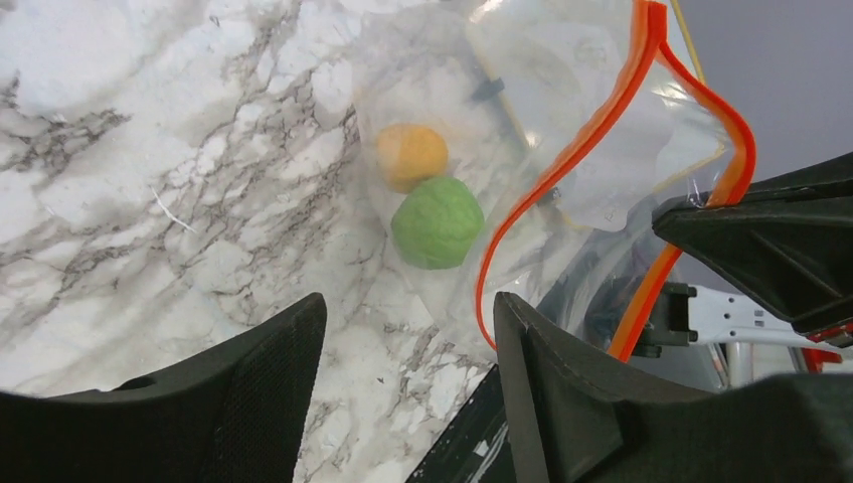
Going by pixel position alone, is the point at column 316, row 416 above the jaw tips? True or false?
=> False
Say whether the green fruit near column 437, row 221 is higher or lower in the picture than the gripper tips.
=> Higher
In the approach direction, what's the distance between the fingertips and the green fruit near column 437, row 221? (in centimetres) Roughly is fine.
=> 15 cm
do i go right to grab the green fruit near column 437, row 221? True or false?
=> True
